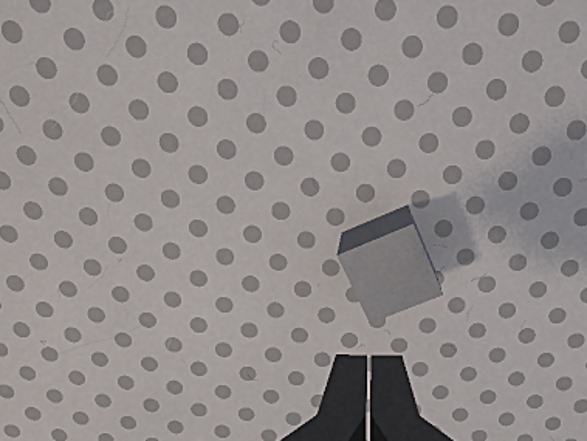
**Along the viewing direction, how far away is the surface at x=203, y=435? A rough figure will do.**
226 mm

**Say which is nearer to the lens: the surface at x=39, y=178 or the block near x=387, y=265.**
The block near x=387, y=265

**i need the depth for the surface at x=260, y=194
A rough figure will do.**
194 mm

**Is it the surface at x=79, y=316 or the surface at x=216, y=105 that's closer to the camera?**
The surface at x=216, y=105

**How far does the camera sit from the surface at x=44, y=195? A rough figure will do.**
207 mm

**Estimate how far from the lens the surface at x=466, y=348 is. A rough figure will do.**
197 mm

